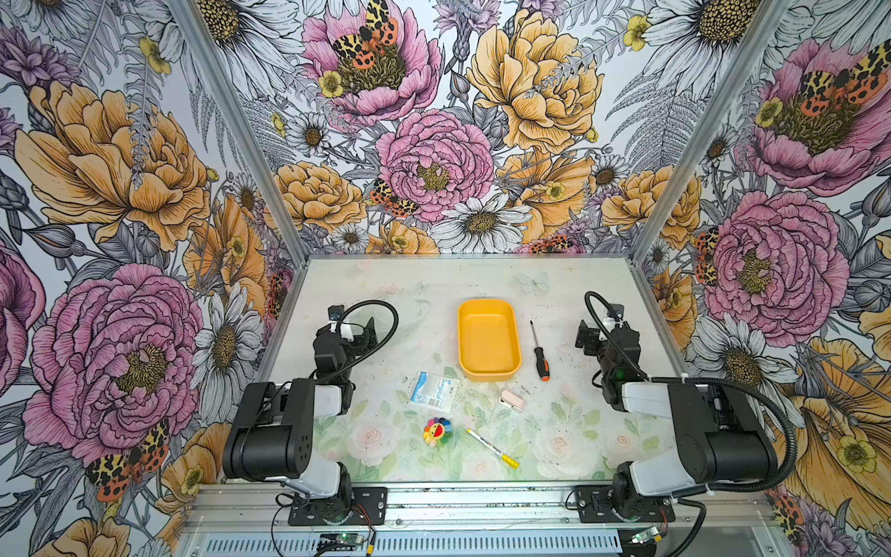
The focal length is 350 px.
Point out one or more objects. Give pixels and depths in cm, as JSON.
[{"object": "colourful flower toy", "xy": [437, 431], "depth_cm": 84.3}, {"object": "pink eraser", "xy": [513, 401], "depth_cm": 87.8}, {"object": "white blue packet", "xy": [434, 391], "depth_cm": 91.4}, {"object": "white vented cable duct", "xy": [605, 544], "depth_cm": 71.7}]
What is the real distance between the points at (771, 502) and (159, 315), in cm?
130.8
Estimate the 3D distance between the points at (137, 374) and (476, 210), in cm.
90.6
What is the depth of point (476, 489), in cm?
79.0
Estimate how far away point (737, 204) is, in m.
0.84
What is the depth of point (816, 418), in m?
0.66
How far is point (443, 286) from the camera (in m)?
1.16
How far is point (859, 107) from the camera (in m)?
0.59
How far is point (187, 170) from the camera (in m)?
0.74
